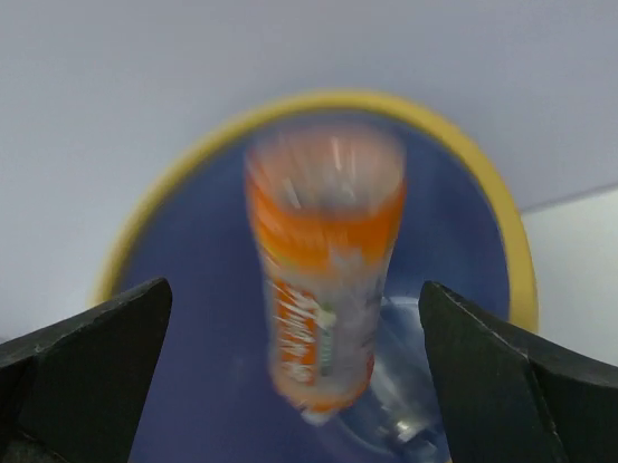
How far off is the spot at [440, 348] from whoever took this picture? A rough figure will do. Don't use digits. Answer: twelve centimetres
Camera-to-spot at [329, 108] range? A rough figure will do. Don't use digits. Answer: twenty-seven centimetres
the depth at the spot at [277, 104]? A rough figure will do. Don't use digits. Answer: twenty-eight centimetres
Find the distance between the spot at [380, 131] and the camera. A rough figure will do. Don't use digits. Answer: twenty-six centimetres
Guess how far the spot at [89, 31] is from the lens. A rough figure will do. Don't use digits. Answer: twenty-six centimetres
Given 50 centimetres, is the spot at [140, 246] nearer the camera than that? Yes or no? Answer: yes
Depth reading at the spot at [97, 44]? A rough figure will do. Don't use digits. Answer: twenty-six centimetres
